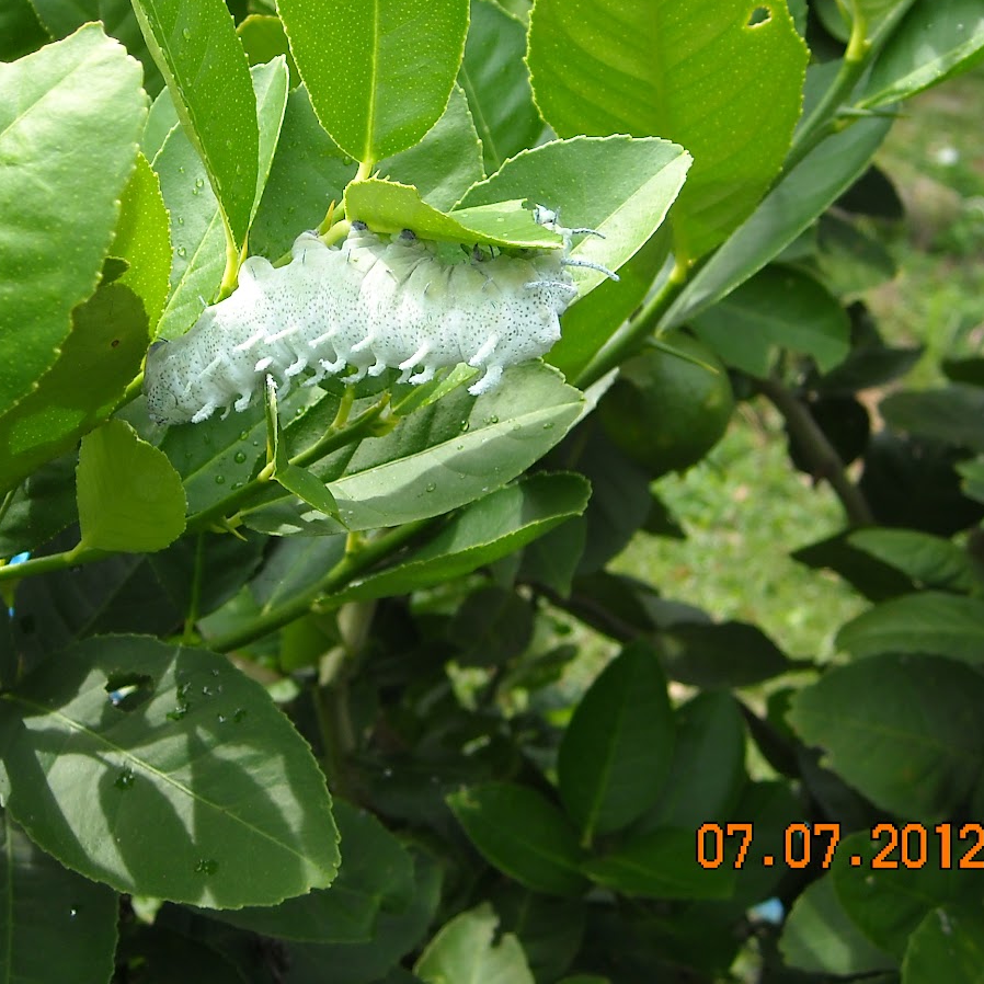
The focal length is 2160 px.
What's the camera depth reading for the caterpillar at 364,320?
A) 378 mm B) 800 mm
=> A
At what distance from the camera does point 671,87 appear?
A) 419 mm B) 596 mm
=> A
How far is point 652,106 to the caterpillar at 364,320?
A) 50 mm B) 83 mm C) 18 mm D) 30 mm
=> B
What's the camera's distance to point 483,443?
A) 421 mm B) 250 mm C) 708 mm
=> A
